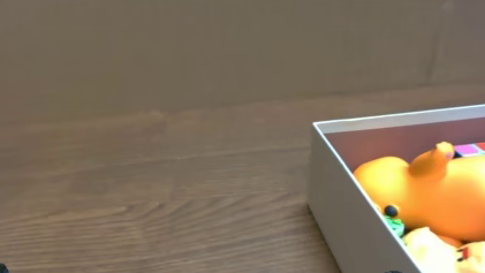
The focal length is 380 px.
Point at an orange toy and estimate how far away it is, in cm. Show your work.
Location: (461, 196)
Edges: (445, 235), (456, 159)
Apparent span = √((456 − 445)² + (235 − 159)²) = 77 px
Physical span ≈ 5.8 cm
Distance = focal length × physical span ÷ apparent span = 380 × 5.8 ÷ 77 = 28.6 cm
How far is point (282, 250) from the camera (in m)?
0.326
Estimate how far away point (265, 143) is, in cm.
49.0
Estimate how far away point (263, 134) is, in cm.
51.3
